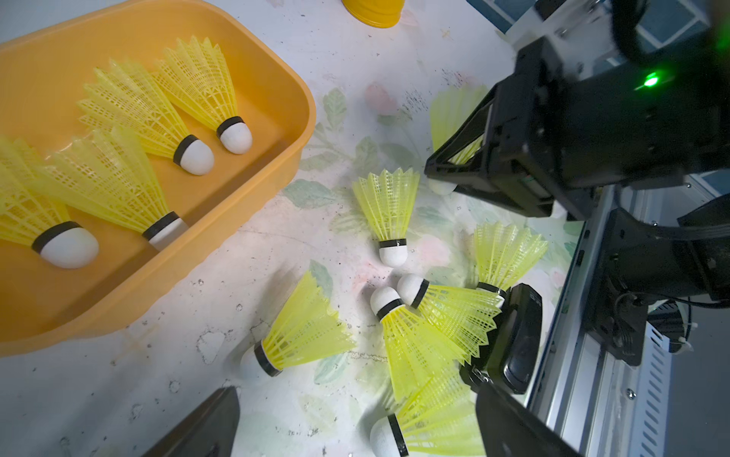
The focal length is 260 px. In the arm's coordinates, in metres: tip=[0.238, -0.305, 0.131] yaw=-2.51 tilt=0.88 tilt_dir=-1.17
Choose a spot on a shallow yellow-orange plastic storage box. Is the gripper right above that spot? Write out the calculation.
Shallow yellow-orange plastic storage box: at (57, 305)
Spot straight below the gripper: (316, 370)
Offset right in the picture ≈ -0.177 m
Offset up in the picture ≈ 0.039 m
Picture right, in the arm's axes = (cos(yaw), sin(yaw)) = (cos(-2.51), sin(-2.51)) = (-0.807, -0.590)
Picture up, in the arm's axes = (-sin(yaw), cos(yaw)) = (0.590, -0.807)
Move = offset right × picture right + offset up × picture up = -0.177 × (-0.807, -0.590) + 0.039 × (0.590, -0.807) = (0.166, 0.073) m
New position = tip + move = (0.238, -0.305) + (0.166, 0.073) = (0.404, -0.232) m
Distance to move = √(0.166² + 0.073²) = 0.181 m
Lined up (within 0.02 m)? 0.181 ≥ 0.02, so no
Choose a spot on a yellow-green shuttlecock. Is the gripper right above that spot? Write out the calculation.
Yellow-green shuttlecock: at (308, 335)
Spot straight below the gripper: (316, 370)
Offset right in the picture ≈ -0.012 m
Offset up in the picture ≈ 0.022 m
Picture right, in the arm's axes = (cos(yaw), sin(yaw)) = (cos(-2.51), sin(-2.51)) = (-0.807, -0.590)
Picture up, in the arm's axes = (-sin(yaw), cos(yaw)) = (0.590, -0.807)
Move = offset right × picture right + offset up × picture up = -0.012 × (-0.807, -0.590) + 0.022 × (0.590, -0.807) = (0.023, -0.011) m
New position = tip + move = (0.238, -0.305) + (0.023, -0.011) = (0.261, -0.316) m
Distance to move = √(0.023² + (-0.011)²) = 0.025 m
Lined up (within 0.02 m)? 0.025 ≥ 0.02, so no
